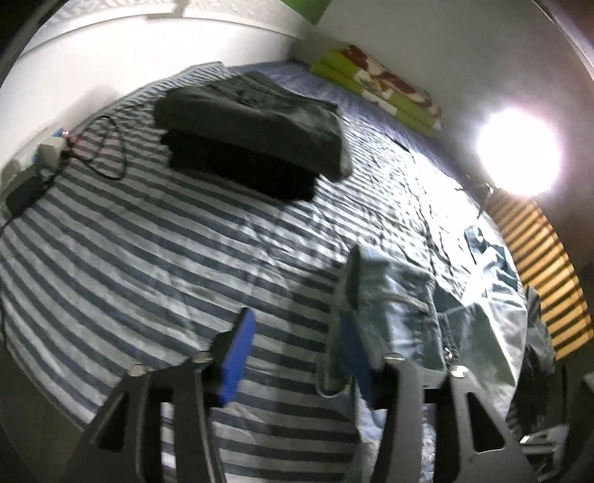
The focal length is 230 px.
What's the range from the camera to the striped bed at (149, 268)? Measure in inches. A rough figure will do. -> The depth at the striped bed at (149, 268) is 7 in.
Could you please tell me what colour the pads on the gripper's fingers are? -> The pads on the gripper's fingers are blue.
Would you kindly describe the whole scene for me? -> A gripper with two fingers is reaching over a bed covered with a striped sheet. Dark folded clothes and a crumpled piece of denim lie on the bed, with folded green and patterned fabric at the far end. A very bright light shines on the right, and some cables and a plug are on the left.
At what distance from the camera does pixel (119, 279) appear? Measure in inches. A rough figure will do. -> Pixel (119, 279) appears at a camera distance of 6 in.
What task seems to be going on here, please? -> Apparently handling or folding clothes.
